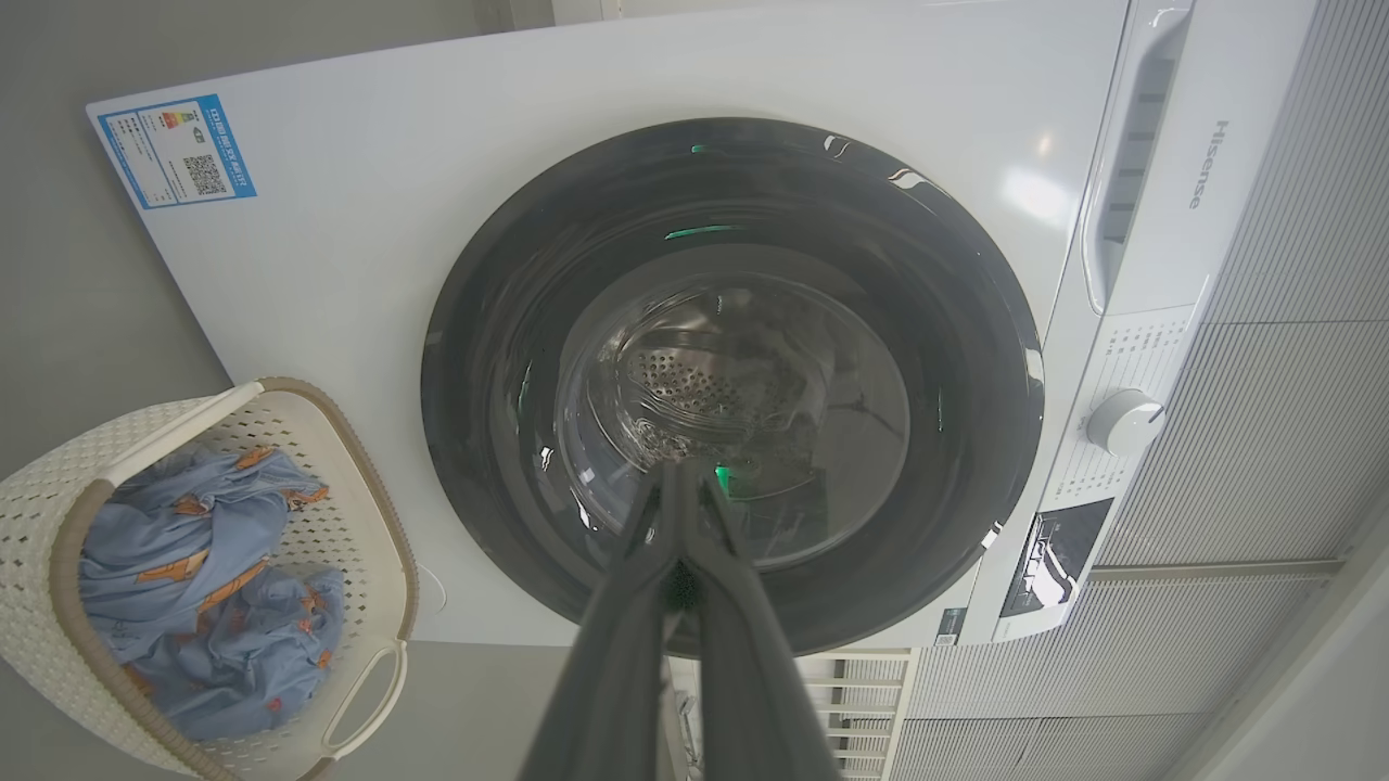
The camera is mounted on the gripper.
Q1. What gripper opening do I need for the white knob?
[A] 9 cm [B] 3 cm [C] 5 cm [D] 16 cm
A1. [C]

Q2. Looking at this photo, what's the depth of the white knob?
[A] 19 cm [B] 85 cm [C] 40 cm
A2. [C]

Q3. Tell me how far into the scene the door sits, measured from the camera.
[A] 22 cm [B] 42 cm
A3. [B]

Q4. distance the white knob and the door
[A] 25 cm [B] 49 cm
A4. [B]

